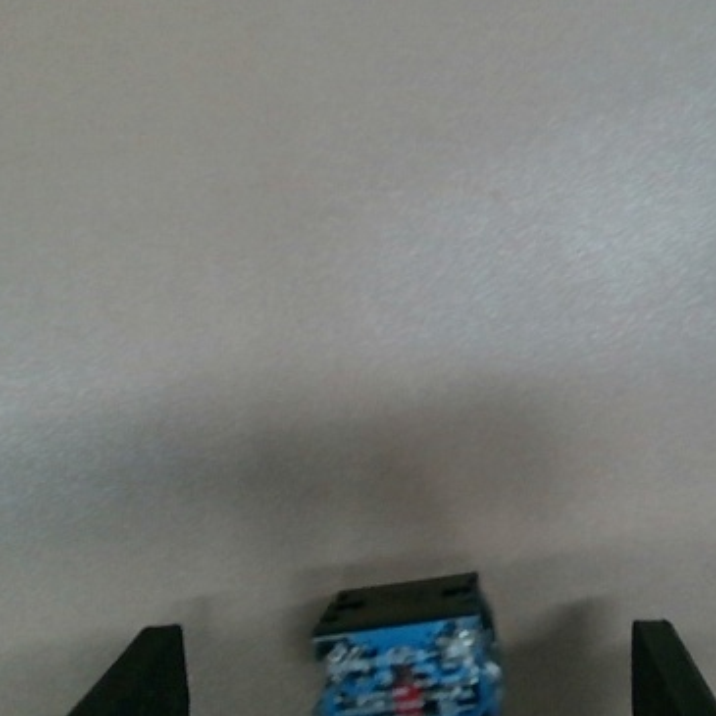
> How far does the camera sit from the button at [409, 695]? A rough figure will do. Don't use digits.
Fourteen centimetres.
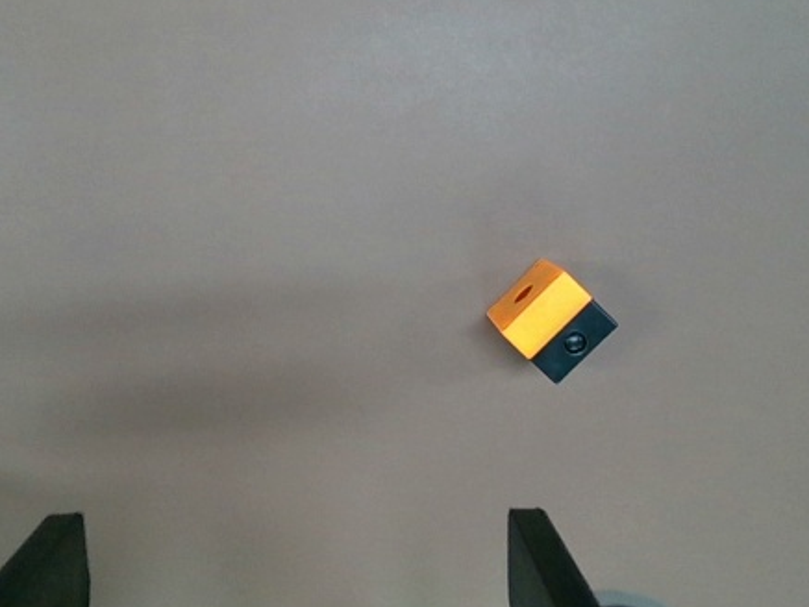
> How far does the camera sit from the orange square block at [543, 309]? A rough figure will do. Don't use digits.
Fifty-eight centimetres.
